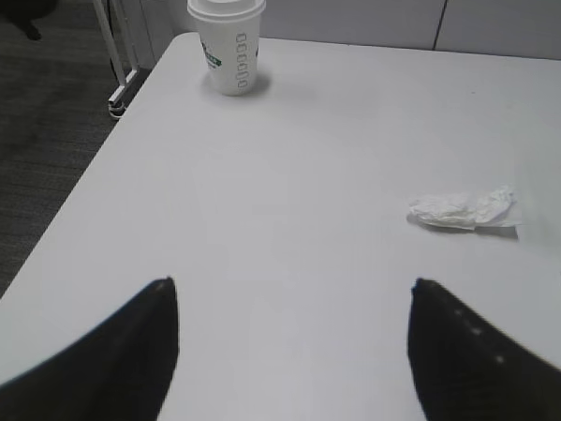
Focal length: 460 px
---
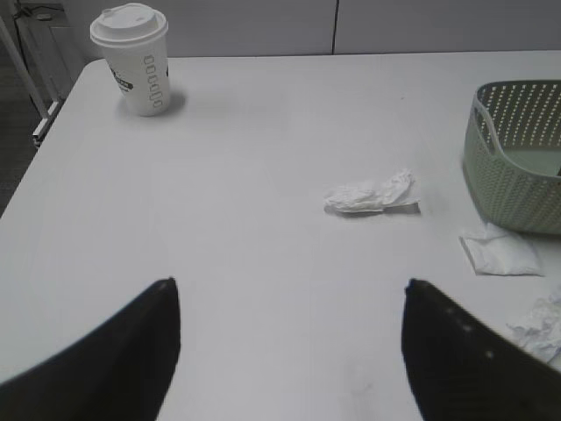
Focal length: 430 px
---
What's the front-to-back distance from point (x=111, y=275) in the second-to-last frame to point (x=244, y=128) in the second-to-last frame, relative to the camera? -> Around 5.6in deeper.
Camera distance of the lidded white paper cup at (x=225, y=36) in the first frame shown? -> I'd estimate 20.4in.
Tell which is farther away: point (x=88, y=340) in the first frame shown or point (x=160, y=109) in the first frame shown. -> It's point (x=160, y=109) in the first frame shown.
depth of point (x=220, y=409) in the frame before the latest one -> I'd say 13.0in.
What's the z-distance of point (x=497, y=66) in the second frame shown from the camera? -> It's about 26.8in away.
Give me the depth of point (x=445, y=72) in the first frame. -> It's 24.9in away.
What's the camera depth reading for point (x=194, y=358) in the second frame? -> It's 13.7in away.
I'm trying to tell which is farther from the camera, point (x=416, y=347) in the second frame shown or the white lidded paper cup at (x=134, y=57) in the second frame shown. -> The white lidded paper cup at (x=134, y=57) in the second frame shown is the farther one.
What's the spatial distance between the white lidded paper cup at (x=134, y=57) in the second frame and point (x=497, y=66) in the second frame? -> About 21.4in, straight-line.
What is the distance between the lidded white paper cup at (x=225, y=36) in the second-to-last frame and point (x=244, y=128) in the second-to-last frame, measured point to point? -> The distance is about 4.1in.
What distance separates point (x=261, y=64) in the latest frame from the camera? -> Looks like 26.7in.
